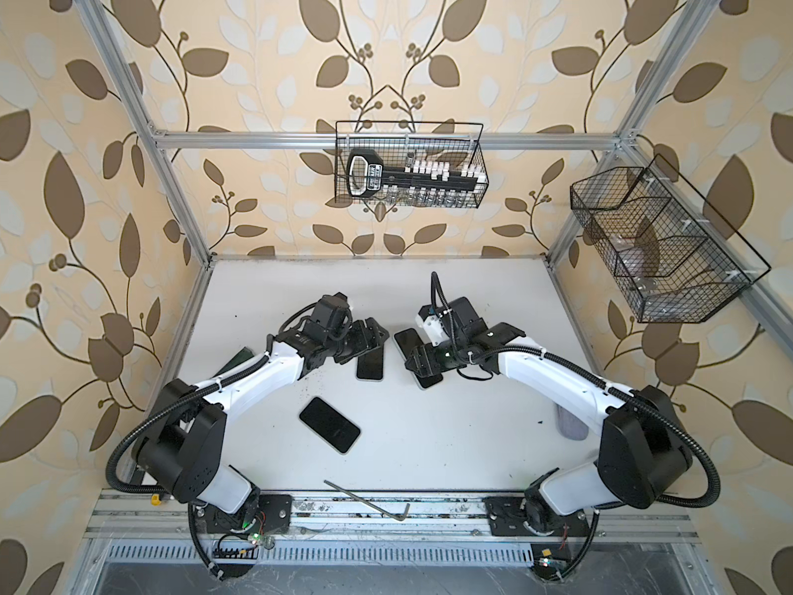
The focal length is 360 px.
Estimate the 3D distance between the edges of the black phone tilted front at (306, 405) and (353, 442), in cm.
14.3
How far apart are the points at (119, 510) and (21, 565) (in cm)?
17.4
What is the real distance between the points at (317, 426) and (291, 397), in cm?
10.6
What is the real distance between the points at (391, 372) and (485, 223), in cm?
56.9
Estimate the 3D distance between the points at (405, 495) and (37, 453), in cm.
68.8
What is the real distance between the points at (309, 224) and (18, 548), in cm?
94.9
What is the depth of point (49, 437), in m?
0.648
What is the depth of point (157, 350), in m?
0.987
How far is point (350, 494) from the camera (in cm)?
77.8
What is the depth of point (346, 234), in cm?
118.9
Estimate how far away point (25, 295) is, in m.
0.605
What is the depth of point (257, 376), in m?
0.532
